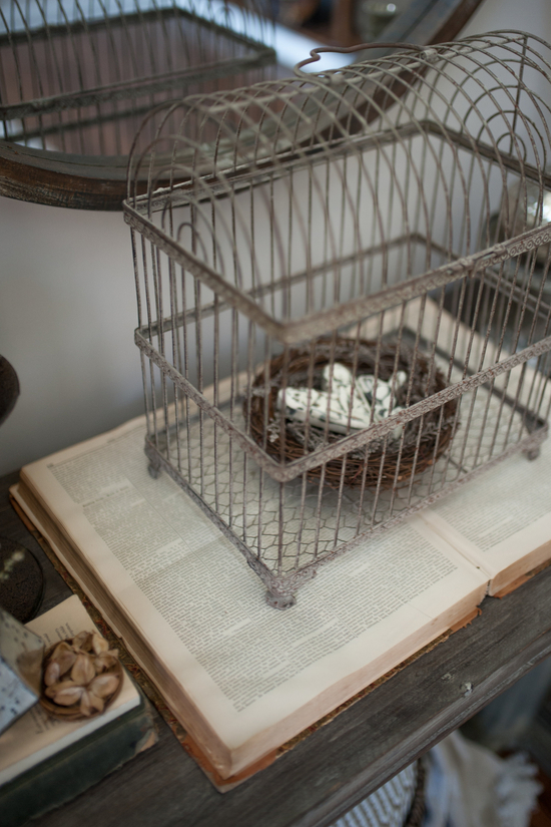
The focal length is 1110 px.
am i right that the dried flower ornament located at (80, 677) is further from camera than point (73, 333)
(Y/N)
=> N.
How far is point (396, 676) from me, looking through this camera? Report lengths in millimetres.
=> 661 mm.
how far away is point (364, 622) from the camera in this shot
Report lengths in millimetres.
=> 670 mm.
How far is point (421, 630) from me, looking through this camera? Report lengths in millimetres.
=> 665 mm.
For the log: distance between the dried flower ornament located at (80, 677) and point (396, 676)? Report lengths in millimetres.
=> 188 mm.
